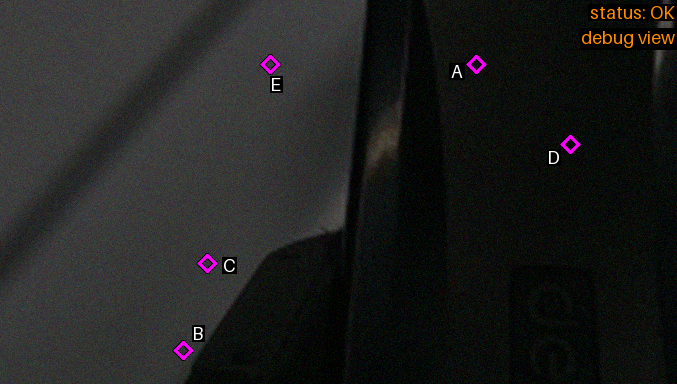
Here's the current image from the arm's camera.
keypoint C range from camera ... 13 cm
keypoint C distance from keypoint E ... 4 cm
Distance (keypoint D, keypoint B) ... 7 cm
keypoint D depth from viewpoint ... 8 cm
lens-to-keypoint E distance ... 15 cm
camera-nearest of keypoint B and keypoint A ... keypoint A
